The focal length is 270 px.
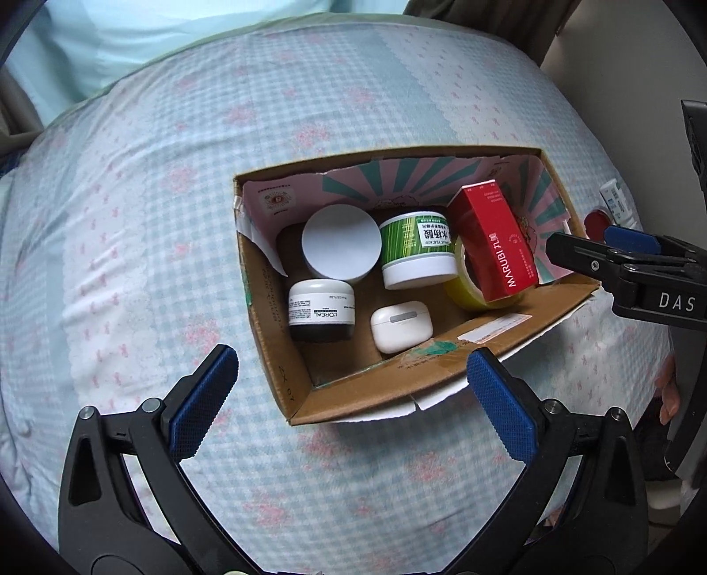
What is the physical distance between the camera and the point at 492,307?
23.8 centimetres

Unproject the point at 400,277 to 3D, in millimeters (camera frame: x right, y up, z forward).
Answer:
(38, -5, 220)

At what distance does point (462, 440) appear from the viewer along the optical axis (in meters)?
0.235

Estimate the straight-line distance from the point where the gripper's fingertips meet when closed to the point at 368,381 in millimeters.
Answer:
76

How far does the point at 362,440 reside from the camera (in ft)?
0.742

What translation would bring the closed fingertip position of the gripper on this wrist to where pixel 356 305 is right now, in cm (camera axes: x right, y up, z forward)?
(0.3, 0.2, 12.9)

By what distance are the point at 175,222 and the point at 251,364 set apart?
0.179 meters

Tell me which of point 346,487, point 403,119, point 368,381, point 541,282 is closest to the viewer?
point 368,381

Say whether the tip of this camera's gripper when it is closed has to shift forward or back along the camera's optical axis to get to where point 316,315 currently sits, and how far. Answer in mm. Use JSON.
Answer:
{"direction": "forward", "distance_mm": 69}

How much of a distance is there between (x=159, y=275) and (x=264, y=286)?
0.515 ft

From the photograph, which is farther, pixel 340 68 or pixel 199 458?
pixel 340 68

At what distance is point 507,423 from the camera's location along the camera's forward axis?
2.80 inches

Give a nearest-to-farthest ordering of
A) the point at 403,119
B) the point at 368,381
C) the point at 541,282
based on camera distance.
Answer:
the point at 368,381 → the point at 541,282 → the point at 403,119

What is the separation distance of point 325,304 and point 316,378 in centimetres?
8.2

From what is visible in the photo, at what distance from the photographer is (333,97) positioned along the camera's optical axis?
0.325 metres

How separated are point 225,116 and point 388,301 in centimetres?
32.1

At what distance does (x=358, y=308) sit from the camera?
25.9cm

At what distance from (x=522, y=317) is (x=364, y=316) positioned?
0.489ft

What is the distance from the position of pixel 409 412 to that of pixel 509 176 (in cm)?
28.0

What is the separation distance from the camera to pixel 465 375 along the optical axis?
0.166 meters

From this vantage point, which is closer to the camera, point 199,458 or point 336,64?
point 199,458

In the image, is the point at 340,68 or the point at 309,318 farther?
the point at 340,68

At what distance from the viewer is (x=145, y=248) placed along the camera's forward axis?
0.808ft

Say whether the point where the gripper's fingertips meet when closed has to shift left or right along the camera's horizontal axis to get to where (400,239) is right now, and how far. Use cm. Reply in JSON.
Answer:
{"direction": "right", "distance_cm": 3.9}

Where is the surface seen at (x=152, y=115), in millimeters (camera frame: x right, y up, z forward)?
(-322, 248, 291)

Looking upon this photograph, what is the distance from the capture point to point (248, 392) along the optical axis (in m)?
0.227

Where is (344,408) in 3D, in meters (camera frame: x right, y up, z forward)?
(-0.005, -0.082, 0.148)
